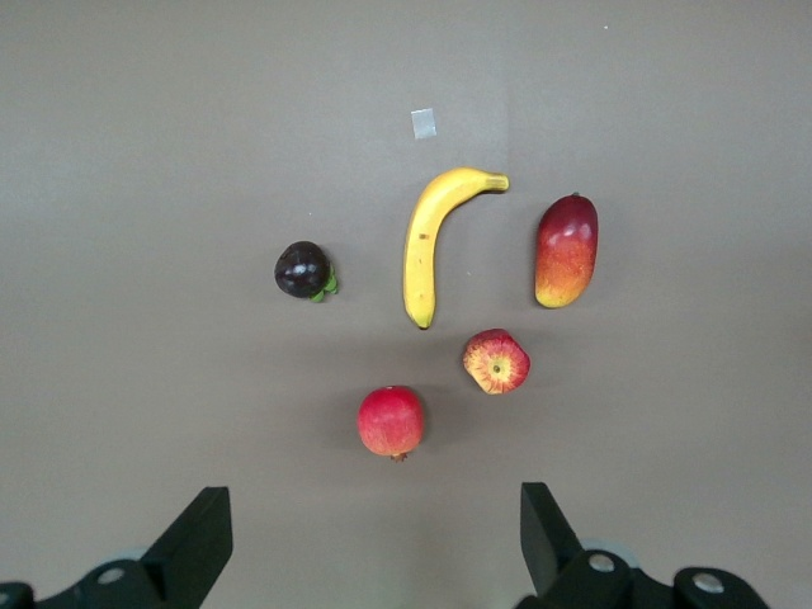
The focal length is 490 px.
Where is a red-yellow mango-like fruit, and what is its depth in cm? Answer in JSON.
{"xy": [567, 227], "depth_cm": 50.1}
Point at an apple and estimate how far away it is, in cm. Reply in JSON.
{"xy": [495, 358], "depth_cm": 52.0}
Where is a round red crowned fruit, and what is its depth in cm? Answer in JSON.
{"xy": [390, 412], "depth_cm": 54.2}
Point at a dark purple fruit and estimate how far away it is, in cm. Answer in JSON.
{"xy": [302, 272], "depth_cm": 52.3}
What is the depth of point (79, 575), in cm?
66.8
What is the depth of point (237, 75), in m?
0.539
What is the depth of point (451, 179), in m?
0.519
